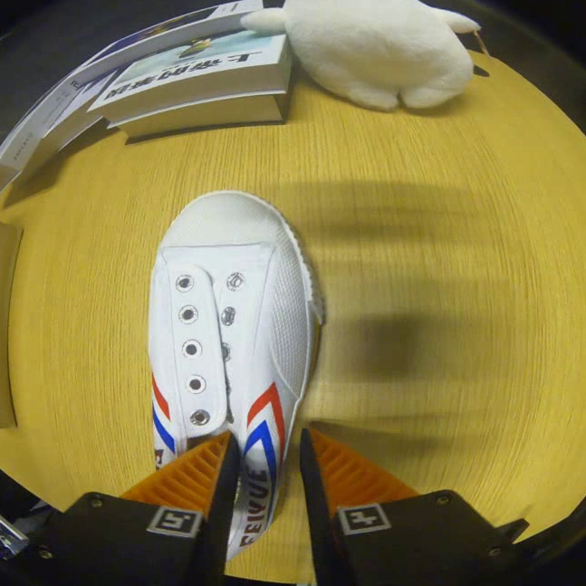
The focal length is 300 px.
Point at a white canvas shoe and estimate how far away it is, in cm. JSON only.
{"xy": [225, 341], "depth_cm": 13.2}
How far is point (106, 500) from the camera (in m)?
0.07
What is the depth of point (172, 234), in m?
0.15
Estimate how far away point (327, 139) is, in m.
0.17
